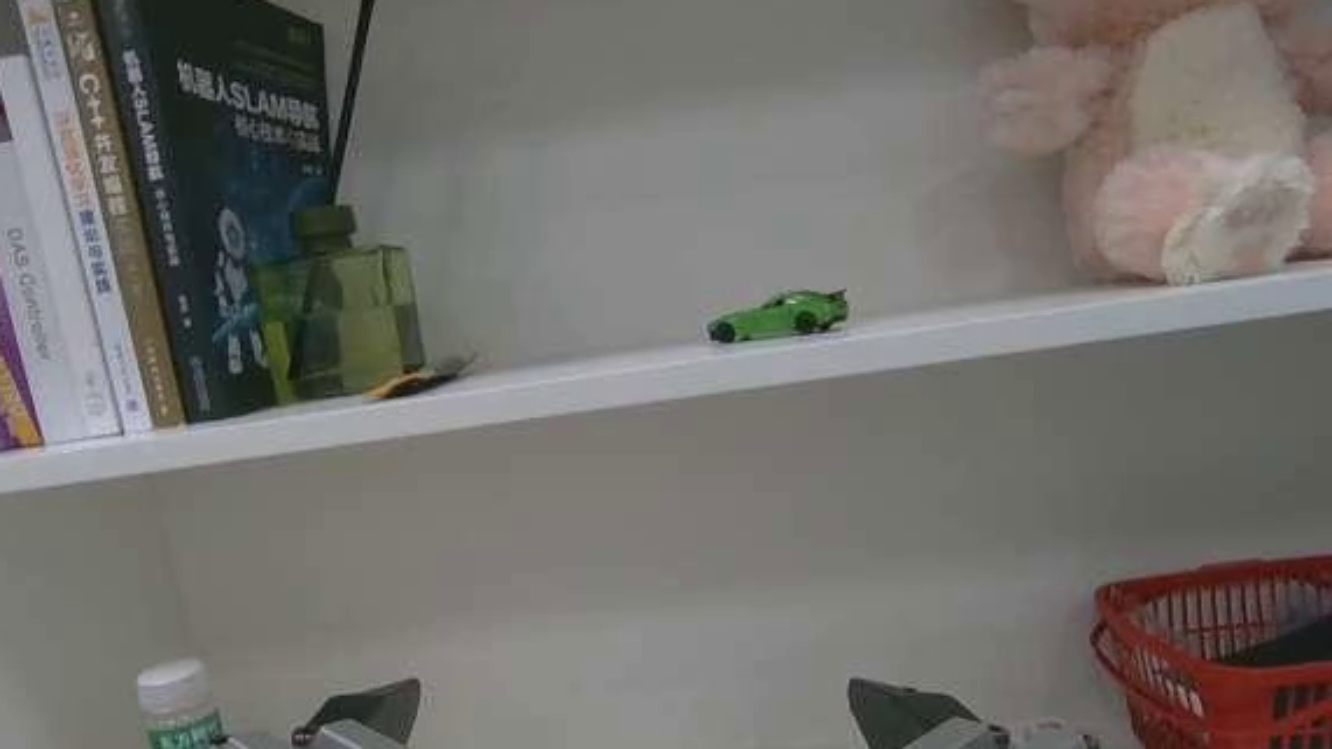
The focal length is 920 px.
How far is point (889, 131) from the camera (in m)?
0.654
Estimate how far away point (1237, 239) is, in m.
0.461
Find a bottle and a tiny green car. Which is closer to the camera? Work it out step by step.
Bottle: pixel (339, 311), depth: about 57.4 cm
Tiny green car: pixel (805, 311), depth: about 51.7 cm
Depths: 51.7 < 57.4
Closer to the camera: tiny green car
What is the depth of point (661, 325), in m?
0.689
